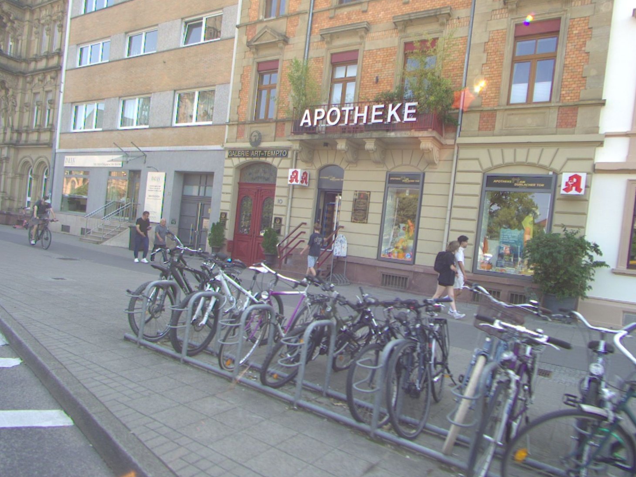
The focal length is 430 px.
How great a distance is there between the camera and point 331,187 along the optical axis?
1498cm

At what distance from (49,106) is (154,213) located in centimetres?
1160

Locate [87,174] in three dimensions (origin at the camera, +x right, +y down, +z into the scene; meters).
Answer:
(-13.86, -3.69, 26.69)

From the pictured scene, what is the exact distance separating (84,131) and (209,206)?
10299mm

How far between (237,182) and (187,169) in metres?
3.08

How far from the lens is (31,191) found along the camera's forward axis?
26572 mm

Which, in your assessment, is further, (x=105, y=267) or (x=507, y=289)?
(x=105, y=267)

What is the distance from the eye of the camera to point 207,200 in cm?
1904

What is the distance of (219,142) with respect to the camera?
18.1 meters

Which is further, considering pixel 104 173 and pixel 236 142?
pixel 104 173

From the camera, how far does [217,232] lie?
55.8ft

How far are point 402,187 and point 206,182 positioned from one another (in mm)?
9490

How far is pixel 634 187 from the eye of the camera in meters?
10.1

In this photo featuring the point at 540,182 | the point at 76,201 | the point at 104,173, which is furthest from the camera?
the point at 76,201

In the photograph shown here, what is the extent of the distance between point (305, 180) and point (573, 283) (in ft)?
28.8

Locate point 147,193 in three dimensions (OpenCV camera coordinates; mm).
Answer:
(-7858, -1967, 20358)

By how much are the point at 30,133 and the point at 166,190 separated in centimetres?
1357

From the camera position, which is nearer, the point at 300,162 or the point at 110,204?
the point at 300,162

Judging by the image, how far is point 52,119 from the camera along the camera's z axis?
25832mm

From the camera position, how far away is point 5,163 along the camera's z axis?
27.6 metres

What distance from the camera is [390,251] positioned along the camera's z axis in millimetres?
14050

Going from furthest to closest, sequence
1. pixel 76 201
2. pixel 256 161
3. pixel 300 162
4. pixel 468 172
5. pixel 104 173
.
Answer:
pixel 76 201 > pixel 104 173 > pixel 256 161 > pixel 300 162 > pixel 468 172

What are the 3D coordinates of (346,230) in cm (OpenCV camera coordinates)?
(98, -24, 1442)
